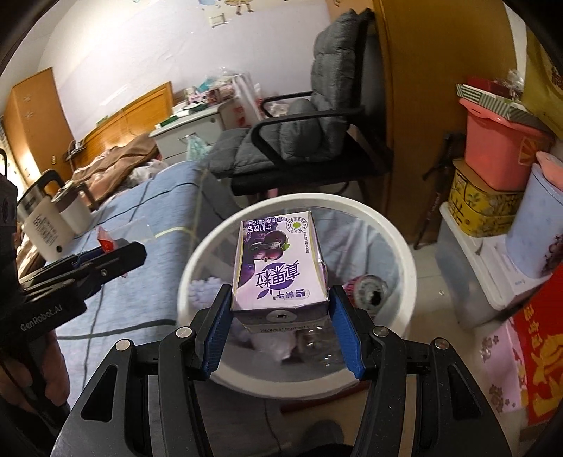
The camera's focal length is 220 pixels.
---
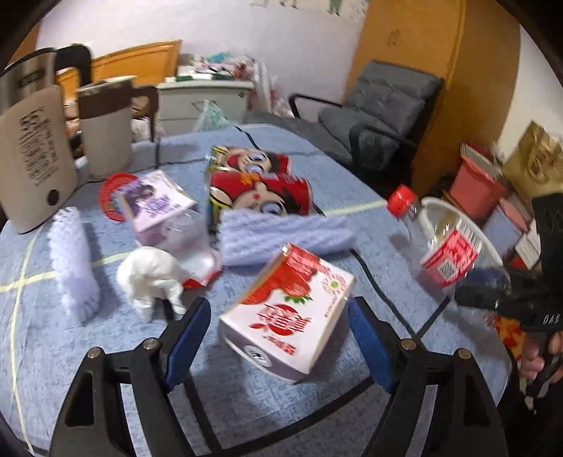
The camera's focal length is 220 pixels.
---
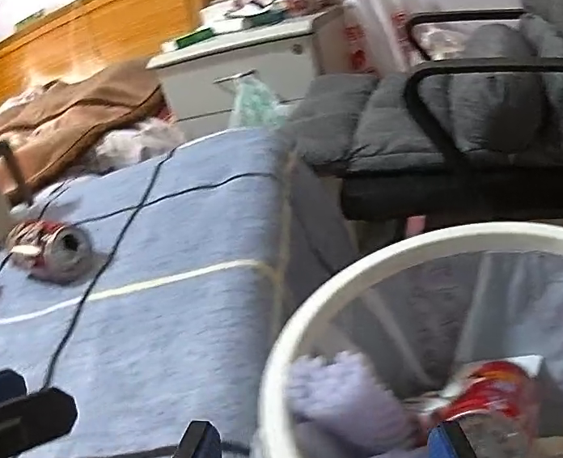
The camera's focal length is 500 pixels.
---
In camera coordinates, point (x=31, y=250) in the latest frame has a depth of 0.39 m.
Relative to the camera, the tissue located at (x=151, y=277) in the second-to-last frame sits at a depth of 0.11 m.
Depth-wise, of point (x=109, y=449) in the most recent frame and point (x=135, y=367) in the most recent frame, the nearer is point (x=109, y=449) in the most recent frame.
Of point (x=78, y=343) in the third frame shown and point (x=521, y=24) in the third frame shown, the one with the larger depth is point (x=521, y=24) in the third frame shown.
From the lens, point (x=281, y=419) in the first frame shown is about 0.26 m away.
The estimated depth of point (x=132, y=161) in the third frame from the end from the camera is 0.89 m.
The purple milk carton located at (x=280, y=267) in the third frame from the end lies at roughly 0.12 m from the camera.
